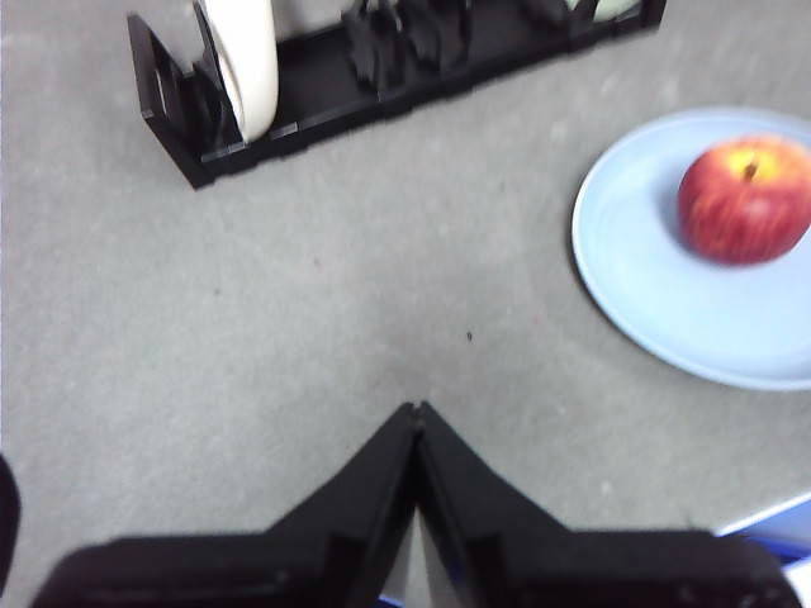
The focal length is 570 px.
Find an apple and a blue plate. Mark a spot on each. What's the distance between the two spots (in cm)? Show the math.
Apple: pixel (744, 195), depth ~ 31.7 cm
Blue plate: pixel (727, 323), depth ~ 34.4 cm
Difference across the image ~ 7.1 cm
Depth difference = 34.4 - 31.7 = 2.7 cm
Straight-line distance = sqrt(difference across the image**2 + depth difference**2) = sqrt(7.1**2 + 2.7**2) = 7.6 cm
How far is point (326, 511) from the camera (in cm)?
8.4
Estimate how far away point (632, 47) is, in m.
0.459
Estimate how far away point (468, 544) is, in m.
0.073
